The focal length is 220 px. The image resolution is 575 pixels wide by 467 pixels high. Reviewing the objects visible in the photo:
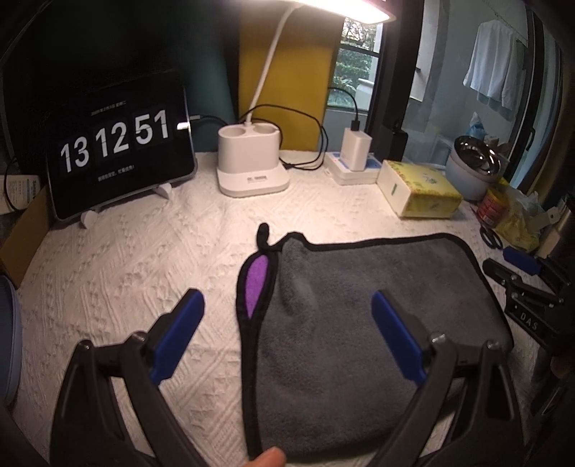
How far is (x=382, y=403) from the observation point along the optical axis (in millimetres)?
107

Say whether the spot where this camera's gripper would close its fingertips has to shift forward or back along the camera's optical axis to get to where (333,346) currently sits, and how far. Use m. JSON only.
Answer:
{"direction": "forward", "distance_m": 0.021}

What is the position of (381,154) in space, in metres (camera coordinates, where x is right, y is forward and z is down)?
(0.171, 0.348, -0.137)

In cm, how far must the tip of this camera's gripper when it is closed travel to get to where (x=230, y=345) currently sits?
7.4

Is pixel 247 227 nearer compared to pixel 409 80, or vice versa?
pixel 247 227

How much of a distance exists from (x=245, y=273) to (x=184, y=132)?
0.228 meters

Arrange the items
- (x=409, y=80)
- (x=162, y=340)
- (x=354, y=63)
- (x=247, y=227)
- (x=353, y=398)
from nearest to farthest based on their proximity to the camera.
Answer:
1. (x=162, y=340)
2. (x=353, y=398)
3. (x=247, y=227)
4. (x=409, y=80)
5. (x=354, y=63)

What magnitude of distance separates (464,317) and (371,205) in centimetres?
20.2

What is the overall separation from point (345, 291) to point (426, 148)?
2490mm

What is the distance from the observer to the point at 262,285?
19.4cm

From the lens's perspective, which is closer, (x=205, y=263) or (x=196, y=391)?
(x=196, y=391)

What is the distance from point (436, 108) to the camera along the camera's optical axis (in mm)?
1602

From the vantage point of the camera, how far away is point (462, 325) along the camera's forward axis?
156mm

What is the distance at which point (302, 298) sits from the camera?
0.171 m

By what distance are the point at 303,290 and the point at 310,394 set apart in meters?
0.086

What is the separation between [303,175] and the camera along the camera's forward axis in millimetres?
347

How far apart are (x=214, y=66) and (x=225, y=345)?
13.66 inches

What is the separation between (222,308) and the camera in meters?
0.178

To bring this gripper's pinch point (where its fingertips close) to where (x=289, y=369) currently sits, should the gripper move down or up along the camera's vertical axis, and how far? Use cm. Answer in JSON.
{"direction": "down", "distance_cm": 6.3}

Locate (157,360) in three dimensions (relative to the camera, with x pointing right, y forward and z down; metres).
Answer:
(-0.047, 0.060, 0.047)

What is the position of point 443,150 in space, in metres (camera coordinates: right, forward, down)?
(1.700, 1.801, -0.873)

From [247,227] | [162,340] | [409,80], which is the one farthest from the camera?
[409,80]

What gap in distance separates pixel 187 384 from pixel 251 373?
0.172 feet

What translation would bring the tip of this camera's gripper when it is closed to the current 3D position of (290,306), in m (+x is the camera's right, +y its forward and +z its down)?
(0.004, 0.036, 0.024)

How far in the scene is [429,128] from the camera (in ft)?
5.806

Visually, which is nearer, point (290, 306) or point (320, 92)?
point (290, 306)

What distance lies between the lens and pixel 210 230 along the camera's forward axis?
0.242 metres
